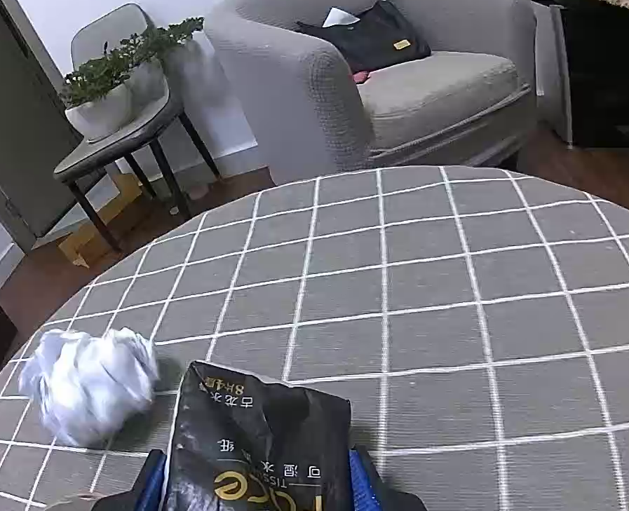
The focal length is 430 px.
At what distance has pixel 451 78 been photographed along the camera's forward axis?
87.2cm

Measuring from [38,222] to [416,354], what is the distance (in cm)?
252.1

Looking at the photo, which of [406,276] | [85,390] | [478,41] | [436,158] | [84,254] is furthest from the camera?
[84,254]

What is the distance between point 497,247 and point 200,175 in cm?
162.7

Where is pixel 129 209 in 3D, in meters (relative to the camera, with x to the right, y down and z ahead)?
(-0.718, -0.205, 1.591)

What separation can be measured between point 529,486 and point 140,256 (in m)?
0.27

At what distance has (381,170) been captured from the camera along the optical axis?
0.28 metres

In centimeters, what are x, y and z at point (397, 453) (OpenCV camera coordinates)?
(2.9, 6.3, 12.8)

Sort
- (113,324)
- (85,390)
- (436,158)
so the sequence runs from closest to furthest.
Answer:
(85,390) < (113,324) < (436,158)

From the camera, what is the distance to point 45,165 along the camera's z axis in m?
2.14

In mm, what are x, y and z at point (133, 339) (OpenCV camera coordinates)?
(-78, 35, 171)

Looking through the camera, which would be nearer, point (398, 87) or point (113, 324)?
point (113, 324)

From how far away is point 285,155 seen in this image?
101.6 cm

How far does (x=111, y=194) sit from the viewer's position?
2.10 meters

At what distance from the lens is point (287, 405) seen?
0.379 feet

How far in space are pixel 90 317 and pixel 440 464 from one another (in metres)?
0.23

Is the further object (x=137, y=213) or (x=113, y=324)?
(x=137, y=213)

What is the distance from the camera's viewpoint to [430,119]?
827 mm

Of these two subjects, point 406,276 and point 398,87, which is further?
point 398,87

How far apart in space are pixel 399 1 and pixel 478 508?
1290 mm

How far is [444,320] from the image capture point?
167 mm

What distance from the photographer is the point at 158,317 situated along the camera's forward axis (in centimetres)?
22.5

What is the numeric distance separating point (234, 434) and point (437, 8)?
123.3 centimetres
